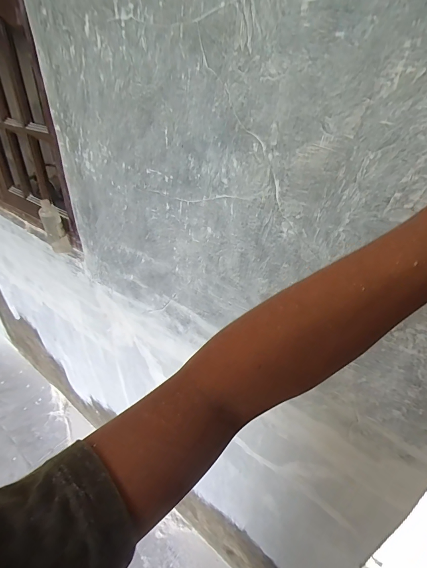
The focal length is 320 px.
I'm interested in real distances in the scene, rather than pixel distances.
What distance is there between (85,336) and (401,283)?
1.127 metres

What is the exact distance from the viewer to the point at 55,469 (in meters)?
0.205

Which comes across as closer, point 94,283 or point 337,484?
point 337,484

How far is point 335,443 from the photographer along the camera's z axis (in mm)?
556

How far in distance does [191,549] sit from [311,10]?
65.38 inches

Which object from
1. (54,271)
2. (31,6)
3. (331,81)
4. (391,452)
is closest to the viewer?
(331,81)

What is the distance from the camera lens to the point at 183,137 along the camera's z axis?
48.4 cm

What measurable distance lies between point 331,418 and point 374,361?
0.154 m

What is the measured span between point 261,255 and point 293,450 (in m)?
0.417

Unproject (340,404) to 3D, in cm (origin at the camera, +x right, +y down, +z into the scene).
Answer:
(20.3, 19.3, 50.5)

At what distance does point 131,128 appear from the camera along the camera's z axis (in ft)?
1.790

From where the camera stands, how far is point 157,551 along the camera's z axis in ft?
4.119

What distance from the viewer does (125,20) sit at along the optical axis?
0.456 m

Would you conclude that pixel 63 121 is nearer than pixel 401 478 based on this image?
No

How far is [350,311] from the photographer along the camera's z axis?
20.8cm

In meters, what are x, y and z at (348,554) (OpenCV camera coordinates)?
(0.282, 0.564, 0.661)

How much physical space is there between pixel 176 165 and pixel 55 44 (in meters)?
0.329

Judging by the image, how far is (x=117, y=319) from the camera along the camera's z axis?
0.897 meters

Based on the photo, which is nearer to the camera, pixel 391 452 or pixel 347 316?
pixel 347 316

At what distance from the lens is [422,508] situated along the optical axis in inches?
53.87

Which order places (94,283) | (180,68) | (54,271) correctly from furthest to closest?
(54,271)
(94,283)
(180,68)

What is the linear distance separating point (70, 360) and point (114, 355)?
501 millimetres

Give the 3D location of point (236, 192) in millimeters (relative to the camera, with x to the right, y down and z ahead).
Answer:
(33, -134, 465)
